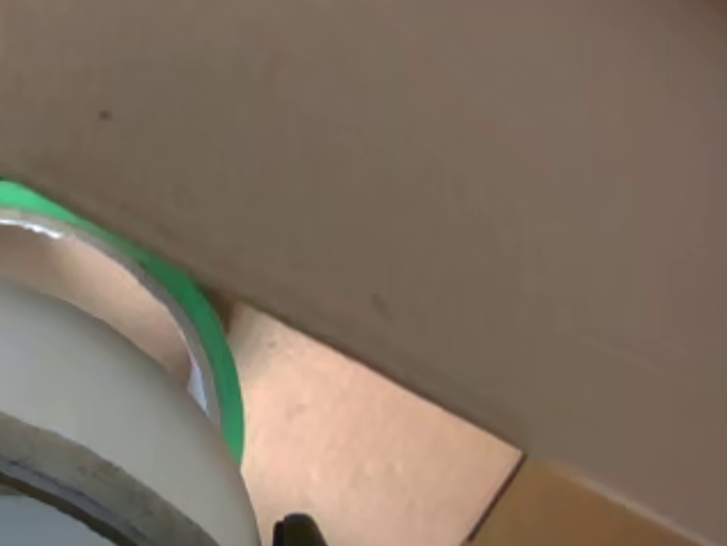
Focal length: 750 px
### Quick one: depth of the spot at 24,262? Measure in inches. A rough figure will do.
7 inches

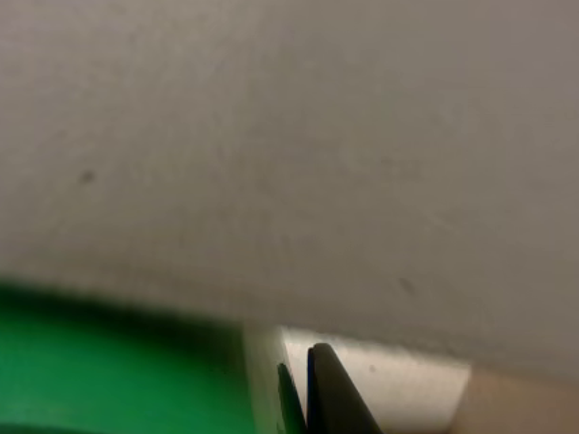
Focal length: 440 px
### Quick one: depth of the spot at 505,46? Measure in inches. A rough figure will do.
6 inches

